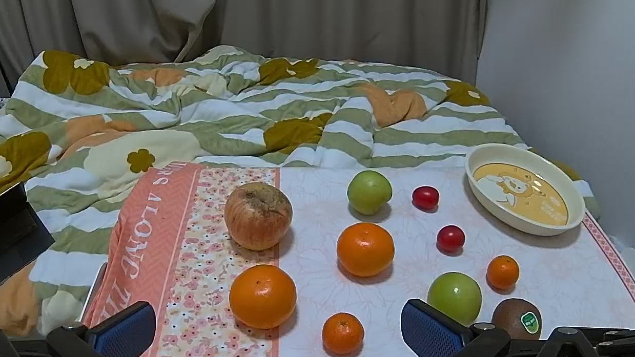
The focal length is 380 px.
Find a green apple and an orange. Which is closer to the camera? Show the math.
Green apple: pixel (369, 190), depth ≈ 43.6 cm
Orange: pixel (363, 245), depth ≈ 37.0 cm
Depths: 37.0 < 43.6
Answer: orange
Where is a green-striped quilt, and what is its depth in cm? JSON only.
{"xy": [81, 127], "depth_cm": 93.2}
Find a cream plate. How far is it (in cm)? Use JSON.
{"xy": [516, 185], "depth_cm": 50.4}
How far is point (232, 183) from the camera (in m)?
0.511
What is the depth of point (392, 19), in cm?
140.3
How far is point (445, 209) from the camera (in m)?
0.472
